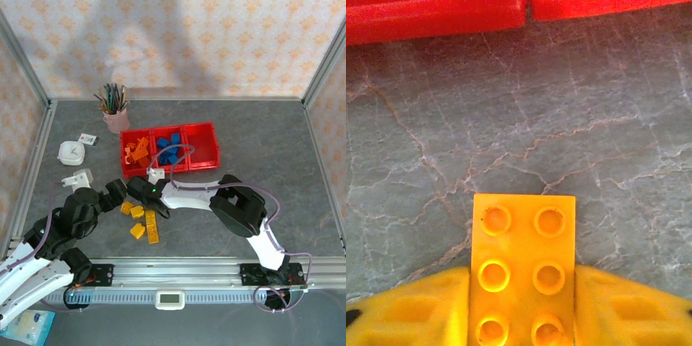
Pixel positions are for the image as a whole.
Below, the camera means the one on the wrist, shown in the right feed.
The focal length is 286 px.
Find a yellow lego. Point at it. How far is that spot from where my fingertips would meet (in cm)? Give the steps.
Where the fingertips would meet: pixel (523, 280), depth ≈ 9.3 cm
Yellow lego: pixel (523, 241), depth ≈ 8.7 cm
Ahead = object depth − fingertip depth = 8.7 − 9.3 = -0.6 cm
Right of the fingertips ≈ 0.0 cm
Down from the fingertips ≈ -1.4 cm
Total distance = √(ahead² + right² + down²) = √((-0.6)² + 0.0² + (-1.4)²) = 1.5 cm
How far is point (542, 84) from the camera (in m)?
0.101
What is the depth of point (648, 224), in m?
0.094
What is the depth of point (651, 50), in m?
0.100
